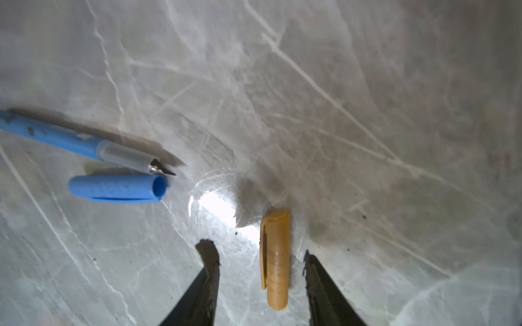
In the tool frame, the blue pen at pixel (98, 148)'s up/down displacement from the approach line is 4.8 cm up.
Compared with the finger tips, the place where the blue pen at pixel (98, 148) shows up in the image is higher.
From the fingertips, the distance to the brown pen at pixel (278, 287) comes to 2.3 cm.
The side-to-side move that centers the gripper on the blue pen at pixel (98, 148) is 8.9 cm to the left.
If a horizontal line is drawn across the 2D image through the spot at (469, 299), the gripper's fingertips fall above it.
